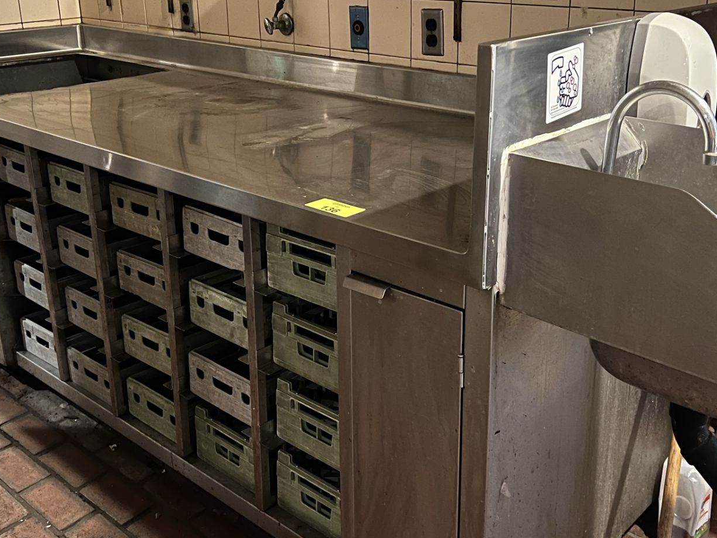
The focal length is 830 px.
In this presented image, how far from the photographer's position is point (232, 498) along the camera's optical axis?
2.11 m

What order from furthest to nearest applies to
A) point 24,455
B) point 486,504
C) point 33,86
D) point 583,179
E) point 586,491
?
point 33,86
point 24,455
point 586,491
point 486,504
point 583,179

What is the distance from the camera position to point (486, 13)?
2.14 metres

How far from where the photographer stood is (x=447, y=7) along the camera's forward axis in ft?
7.27

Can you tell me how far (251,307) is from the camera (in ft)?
6.05

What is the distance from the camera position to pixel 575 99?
4.45ft

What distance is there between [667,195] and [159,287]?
1.40m

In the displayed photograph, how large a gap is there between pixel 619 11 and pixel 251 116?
3.35ft

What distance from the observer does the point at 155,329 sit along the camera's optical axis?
7.29 feet

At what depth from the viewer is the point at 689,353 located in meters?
1.16

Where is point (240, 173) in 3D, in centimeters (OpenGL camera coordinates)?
(-26, 21, -181)

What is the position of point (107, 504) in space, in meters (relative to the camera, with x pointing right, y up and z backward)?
(-0.67, -0.62, -2.26)

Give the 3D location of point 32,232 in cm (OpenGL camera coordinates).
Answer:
(-98, 11, -254)

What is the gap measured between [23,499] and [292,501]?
794mm

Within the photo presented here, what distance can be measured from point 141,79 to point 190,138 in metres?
0.92

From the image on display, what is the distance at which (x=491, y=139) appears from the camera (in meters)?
1.21

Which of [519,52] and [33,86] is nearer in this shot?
[519,52]

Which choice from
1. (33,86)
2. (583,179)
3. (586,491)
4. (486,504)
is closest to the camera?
(583,179)

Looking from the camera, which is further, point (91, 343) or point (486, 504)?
point (91, 343)

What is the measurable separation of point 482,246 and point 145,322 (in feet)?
4.29

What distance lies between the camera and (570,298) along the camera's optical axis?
1.26 m

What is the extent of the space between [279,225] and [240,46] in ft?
4.52

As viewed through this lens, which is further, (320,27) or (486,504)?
(320,27)
